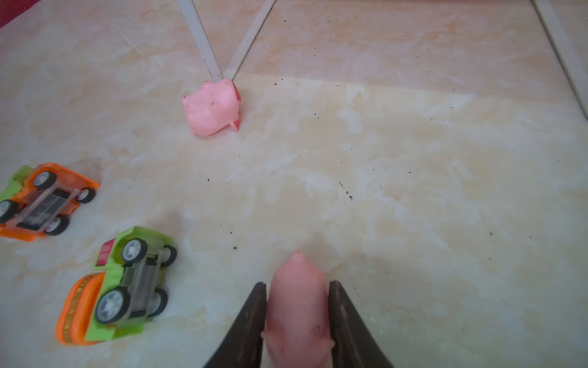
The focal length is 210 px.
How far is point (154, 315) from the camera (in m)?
0.111
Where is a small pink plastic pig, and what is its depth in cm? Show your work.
Position in the image: (211, 108)
Endpoints: (185, 111), (239, 103)
Size in pixels = √((239 - 185)² + (111 - 103)²) = 55 px
Physical size ≈ 4.0 cm
Distance = focal length × physical size / size in pixels = 210 × 4.0 / 55 = 15.3 cm
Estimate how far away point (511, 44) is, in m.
0.183
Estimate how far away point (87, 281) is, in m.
0.101
